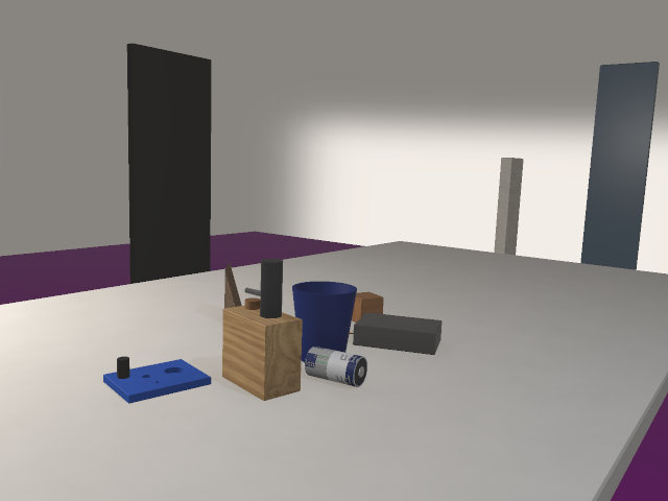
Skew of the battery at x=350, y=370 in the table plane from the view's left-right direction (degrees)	30
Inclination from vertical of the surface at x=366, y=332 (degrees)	0
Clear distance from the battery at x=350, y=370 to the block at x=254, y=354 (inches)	0.9
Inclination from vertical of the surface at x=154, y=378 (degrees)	89
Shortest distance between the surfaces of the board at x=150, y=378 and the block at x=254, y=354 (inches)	0.8
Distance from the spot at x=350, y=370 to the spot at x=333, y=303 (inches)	3.4
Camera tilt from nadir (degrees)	82
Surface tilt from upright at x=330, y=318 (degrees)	8
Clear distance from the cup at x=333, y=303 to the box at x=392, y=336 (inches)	1.5
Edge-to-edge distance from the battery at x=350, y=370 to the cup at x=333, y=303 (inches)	0.6
